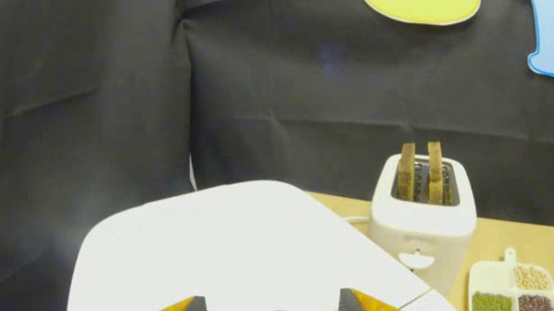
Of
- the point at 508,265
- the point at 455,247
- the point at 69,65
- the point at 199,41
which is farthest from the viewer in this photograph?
the point at 199,41

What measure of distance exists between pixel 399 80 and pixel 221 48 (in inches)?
20.50

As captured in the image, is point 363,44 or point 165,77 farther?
point 165,77

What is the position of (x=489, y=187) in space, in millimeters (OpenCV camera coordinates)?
(535, 80, 601)

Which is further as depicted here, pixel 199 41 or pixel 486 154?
pixel 199 41

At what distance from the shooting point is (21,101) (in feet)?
1.669

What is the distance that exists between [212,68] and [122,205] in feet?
1.802

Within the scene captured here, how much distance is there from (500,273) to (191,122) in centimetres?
97.6

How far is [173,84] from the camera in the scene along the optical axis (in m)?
0.895

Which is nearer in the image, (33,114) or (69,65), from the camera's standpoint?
(33,114)

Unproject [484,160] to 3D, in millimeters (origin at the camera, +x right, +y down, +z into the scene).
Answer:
(505, 4, 595)

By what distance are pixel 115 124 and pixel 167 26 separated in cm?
39.9

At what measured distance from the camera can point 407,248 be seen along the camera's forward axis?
0.979ft

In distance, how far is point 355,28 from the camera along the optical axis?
2.129 ft

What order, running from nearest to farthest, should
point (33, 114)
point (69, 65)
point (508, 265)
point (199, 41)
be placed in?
point (508, 265) → point (33, 114) → point (69, 65) → point (199, 41)

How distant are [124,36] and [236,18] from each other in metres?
0.335

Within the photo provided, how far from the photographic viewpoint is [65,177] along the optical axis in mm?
639

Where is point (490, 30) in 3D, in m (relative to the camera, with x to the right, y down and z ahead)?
(0.491, -0.337, 0.491)

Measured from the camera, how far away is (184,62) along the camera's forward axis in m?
0.918

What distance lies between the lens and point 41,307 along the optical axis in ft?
1.796

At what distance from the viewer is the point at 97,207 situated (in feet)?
2.389

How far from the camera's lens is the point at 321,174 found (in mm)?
813

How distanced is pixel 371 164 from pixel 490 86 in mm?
386
